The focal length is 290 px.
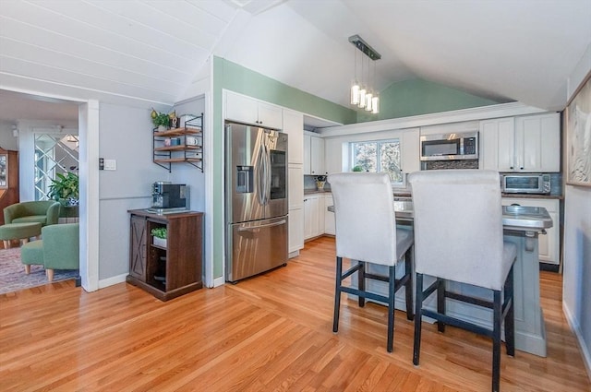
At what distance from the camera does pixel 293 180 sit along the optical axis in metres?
4.29

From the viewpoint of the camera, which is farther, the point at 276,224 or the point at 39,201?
the point at 39,201

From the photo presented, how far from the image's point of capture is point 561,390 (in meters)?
1.59

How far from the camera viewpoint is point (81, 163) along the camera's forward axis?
3.10 metres

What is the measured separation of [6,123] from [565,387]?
9.38 m

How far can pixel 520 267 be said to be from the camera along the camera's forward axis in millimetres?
1966

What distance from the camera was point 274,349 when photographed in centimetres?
201

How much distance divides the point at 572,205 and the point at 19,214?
7768 mm

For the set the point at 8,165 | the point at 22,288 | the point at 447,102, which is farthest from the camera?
the point at 8,165

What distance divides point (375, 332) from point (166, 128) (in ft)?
10.2

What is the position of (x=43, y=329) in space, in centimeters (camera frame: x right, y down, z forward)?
(-197, 105, 225)

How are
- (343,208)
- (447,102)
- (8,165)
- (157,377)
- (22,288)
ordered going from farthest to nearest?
(8,165) > (447,102) > (22,288) > (343,208) > (157,377)

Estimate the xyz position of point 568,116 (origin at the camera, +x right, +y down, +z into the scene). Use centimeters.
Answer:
(255, -74, 270)

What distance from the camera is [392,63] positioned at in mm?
4762

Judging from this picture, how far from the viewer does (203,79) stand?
3.15 metres

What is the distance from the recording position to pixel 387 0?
2.25 metres

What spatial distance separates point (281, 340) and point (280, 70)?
3.31m

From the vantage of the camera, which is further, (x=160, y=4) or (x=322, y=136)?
(x=322, y=136)

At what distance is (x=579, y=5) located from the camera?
1.49 meters

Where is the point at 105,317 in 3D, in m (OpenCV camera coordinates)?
(-1.61, 1.04, 2.45)

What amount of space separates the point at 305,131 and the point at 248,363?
4284mm

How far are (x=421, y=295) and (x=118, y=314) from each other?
247 centimetres

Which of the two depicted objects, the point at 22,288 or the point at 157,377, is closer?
the point at 157,377
